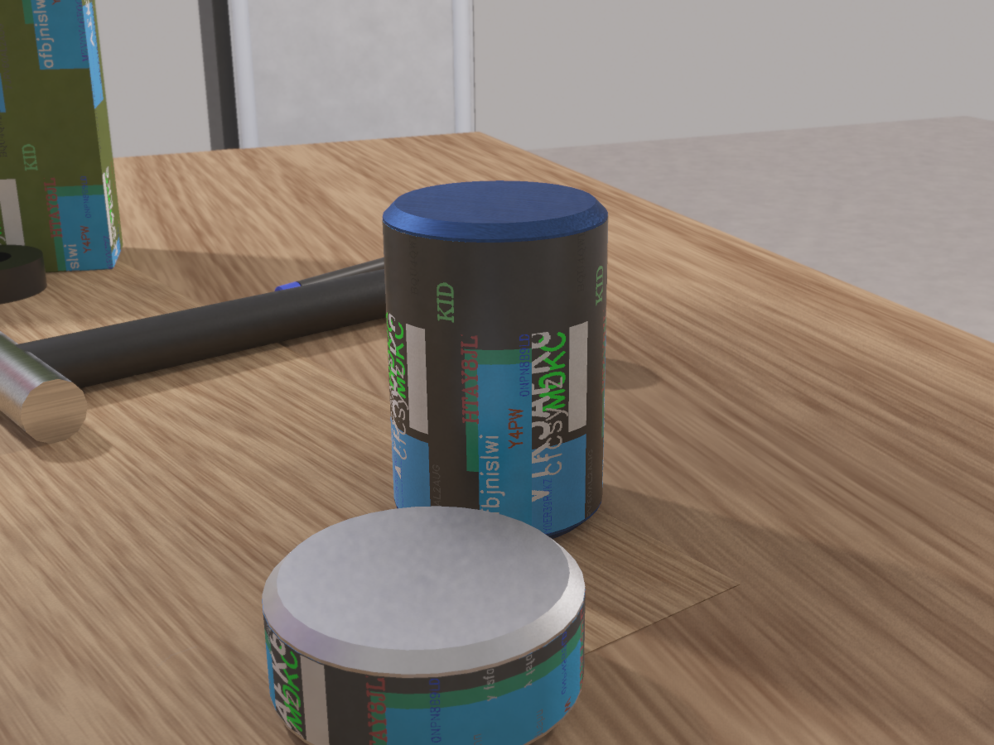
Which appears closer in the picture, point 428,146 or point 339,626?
point 339,626

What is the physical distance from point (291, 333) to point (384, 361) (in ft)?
0.172

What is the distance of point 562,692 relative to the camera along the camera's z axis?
316 mm

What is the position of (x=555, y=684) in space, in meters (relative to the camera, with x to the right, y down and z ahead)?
(0.015, 0.078, 0.313)

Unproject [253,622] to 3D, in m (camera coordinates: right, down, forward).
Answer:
(-0.073, 0.075, 0.374)

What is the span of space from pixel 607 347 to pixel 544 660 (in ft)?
1.048

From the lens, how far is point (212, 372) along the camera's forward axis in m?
0.582

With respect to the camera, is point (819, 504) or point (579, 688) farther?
point (819, 504)

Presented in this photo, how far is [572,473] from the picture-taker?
0.414 metres

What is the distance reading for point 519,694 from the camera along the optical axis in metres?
0.304

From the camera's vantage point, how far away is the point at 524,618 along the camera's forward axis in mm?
308

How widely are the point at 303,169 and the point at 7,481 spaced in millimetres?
627

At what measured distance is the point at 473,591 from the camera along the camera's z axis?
1.051 feet

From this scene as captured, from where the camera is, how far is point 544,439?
1.323 ft

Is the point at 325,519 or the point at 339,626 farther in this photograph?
the point at 325,519

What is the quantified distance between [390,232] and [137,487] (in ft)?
0.486

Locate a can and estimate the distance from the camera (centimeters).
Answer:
(498, 349), 38.9 centimeters

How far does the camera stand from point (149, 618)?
1.236ft
